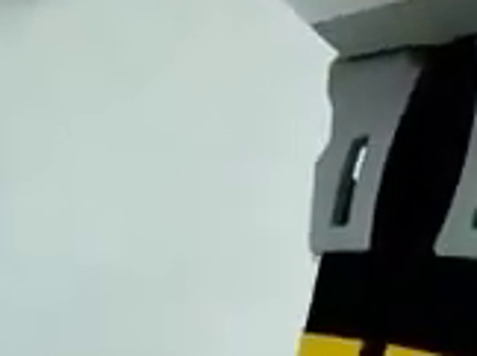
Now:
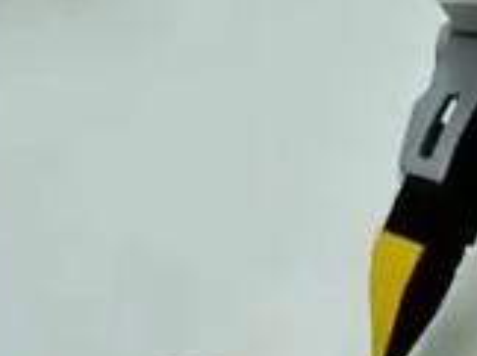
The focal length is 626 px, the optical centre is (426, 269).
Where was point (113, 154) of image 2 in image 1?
[5, 192]
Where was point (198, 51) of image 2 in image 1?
[101, 73]
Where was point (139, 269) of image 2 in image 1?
[27, 325]
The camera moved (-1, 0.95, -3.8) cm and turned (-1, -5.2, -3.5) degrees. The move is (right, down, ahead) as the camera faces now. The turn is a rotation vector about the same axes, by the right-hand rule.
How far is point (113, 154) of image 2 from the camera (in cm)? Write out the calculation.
Match in image 1: (5, 192)
Lens distortion: too large to triangulate
Estimated depth ≈ 33.5 cm
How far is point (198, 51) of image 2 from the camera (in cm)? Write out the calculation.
Match in image 1: (101, 73)
Lens distortion: too large to triangulate
Estimated depth ≈ 44.4 cm
